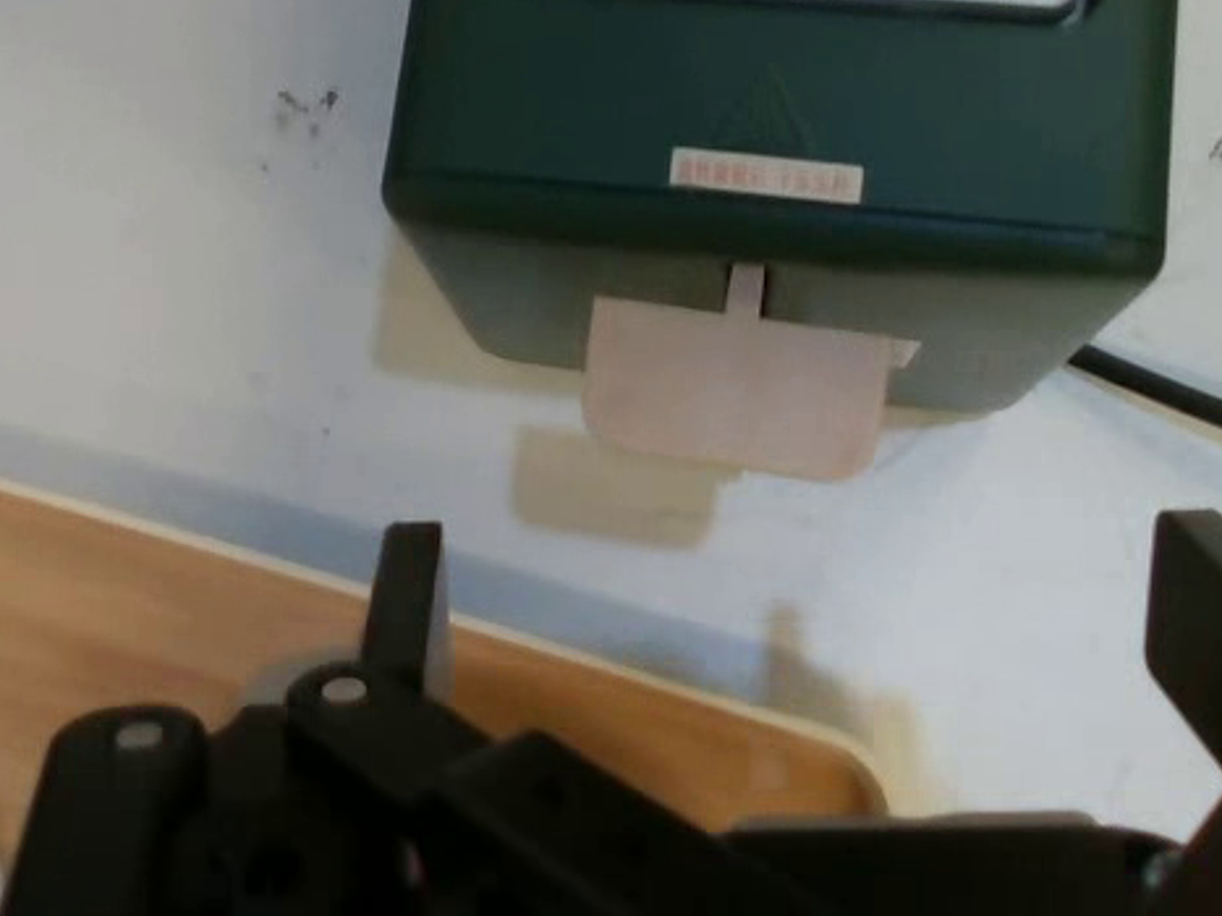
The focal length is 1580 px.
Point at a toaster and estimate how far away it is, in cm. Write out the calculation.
Pixel: (668, 92)
Opposite edges: (412, 3), (1172, 40)
Span in pixels = √((1172 − 412)² + (40 − 3)²) = 761 px
Physical span ≈ 12.4 cm
Distance = focal length × physical span ÷ span in pixels = 1580 × 12.4 ÷ 761 = 25.7 cm
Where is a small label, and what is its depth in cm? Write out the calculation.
Pixel: (715, 171)
Opposite edges: (670, 166), (863, 186)
Span in pixels = √((863 − 670)² + (186 − 166)²) = 194 px
Physical span ≈ 3.1 cm
Distance = focal length × physical span ÷ span in pixels = 1580 × 3.1 ÷ 194 = 25.2 cm
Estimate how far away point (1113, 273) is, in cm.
25.0
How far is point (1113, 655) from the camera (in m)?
0.38
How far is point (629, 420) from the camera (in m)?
0.27
